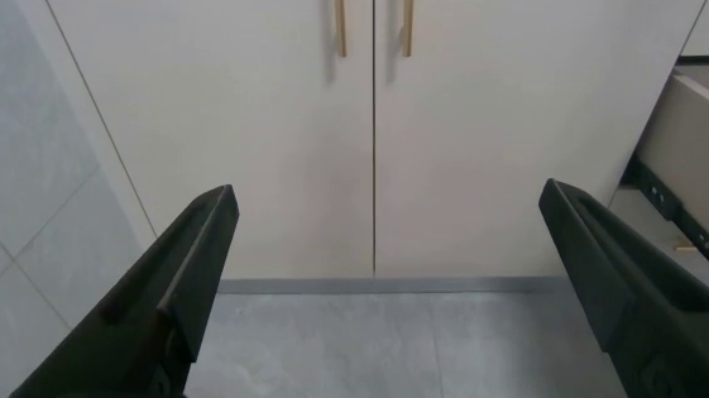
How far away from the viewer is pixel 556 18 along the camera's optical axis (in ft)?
1.703

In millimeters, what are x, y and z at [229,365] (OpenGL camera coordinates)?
(-249, -332, -809)

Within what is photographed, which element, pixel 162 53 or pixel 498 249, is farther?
pixel 498 249

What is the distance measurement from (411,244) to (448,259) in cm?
8.7

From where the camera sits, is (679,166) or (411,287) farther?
(411,287)

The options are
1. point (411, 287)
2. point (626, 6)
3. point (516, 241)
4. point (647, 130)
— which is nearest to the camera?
point (626, 6)

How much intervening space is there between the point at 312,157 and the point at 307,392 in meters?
0.442

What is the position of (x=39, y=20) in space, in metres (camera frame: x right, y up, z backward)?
(-0.395, 0.224, -0.528)

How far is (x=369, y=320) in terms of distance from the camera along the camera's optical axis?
89.3cm

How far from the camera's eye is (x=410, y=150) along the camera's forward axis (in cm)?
64.4

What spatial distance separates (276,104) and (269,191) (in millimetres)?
161

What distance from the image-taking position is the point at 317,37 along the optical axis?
1.766 ft

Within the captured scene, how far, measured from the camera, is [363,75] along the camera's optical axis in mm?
569

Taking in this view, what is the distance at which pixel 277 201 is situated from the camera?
0.710m

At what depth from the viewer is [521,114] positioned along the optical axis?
60.2 cm

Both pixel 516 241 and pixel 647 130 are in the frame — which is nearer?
pixel 647 130

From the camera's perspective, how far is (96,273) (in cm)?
64.8

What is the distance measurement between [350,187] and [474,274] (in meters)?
0.331

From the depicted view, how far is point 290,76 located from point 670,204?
0.567 meters

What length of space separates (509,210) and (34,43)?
0.739 metres

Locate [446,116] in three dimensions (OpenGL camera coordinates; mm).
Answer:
(134, 119, -607)

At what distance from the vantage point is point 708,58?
0.554 metres

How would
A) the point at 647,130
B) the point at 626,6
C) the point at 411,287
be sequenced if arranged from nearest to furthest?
the point at 626,6
the point at 647,130
the point at 411,287
